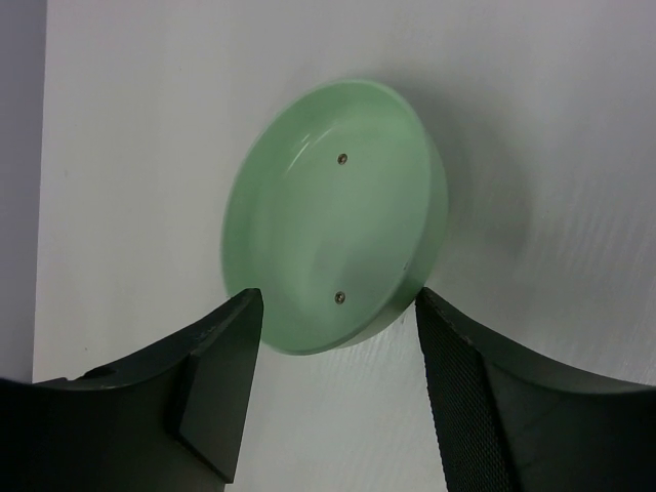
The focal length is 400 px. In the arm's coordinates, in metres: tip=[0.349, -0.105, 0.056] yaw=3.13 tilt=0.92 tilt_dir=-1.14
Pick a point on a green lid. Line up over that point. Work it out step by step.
Green lid: at (335, 220)
Spot straight below the gripper: (362, 288)
Offset right in the picture ≈ -0.020 m
Offset up in the picture ≈ 0.029 m
Picture right, in the arm's axes = (cos(yaw), sin(yaw)) = (cos(3.13), sin(3.13)) = (-1.000, 0.012)
Picture up, in the arm's axes = (-sin(yaw), cos(yaw)) = (-0.012, -1.000)
Move = offset right · picture right + offset up · picture up = -0.020 · (-1.000, 0.012) + 0.029 · (-0.012, -1.000) = (0.020, -0.029) m
New position = tip + move = (0.349, -0.105) + (0.020, -0.029) = (0.369, -0.134) m
Distance to move = √(0.020² + (-0.029)²) = 0.035 m
Lined up already (within 0.02 m)? 0.035 ≥ 0.02, so no
